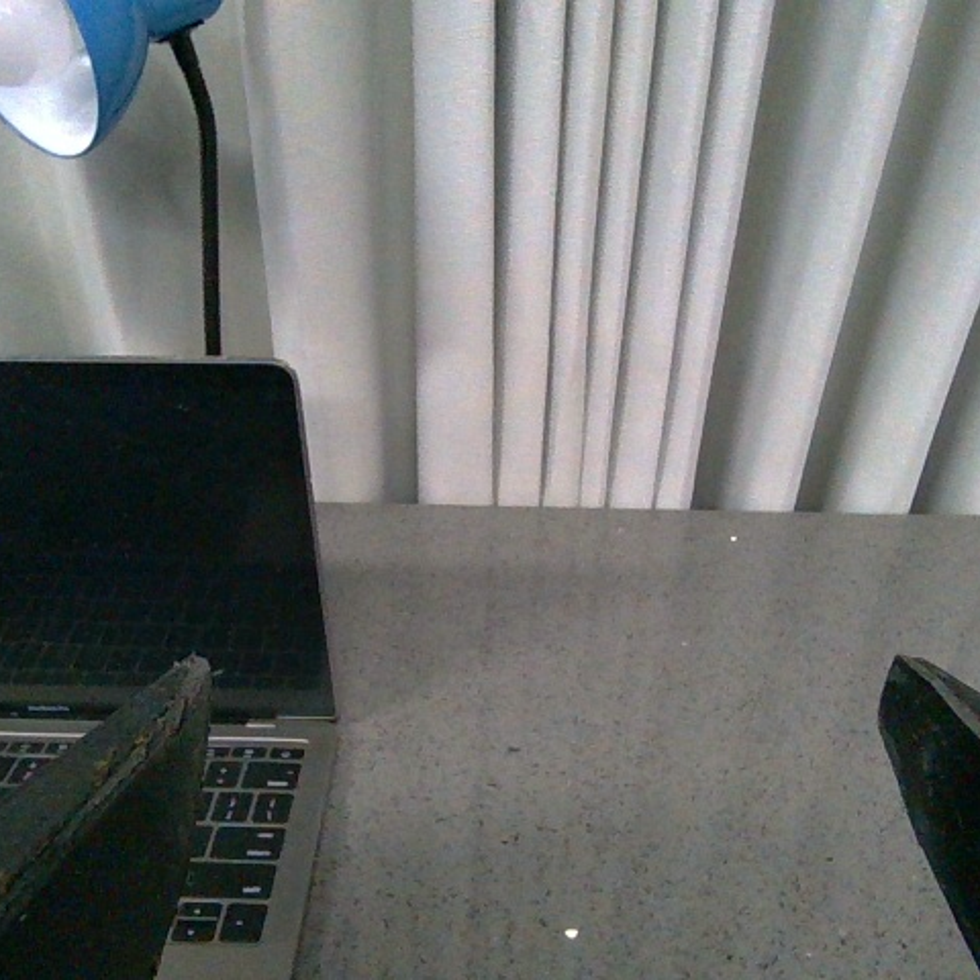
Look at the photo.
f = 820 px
Prompt: For someone standing in front of the camera and facing it, is the black rod located at (184, 50) to their right or left?
Response: Right

Prompt: If something struck the black rod located at (184, 50) on its left as seen in the photo, would the black rod located at (184, 50) move toward the edge or the middle of the frame?
Response: The middle

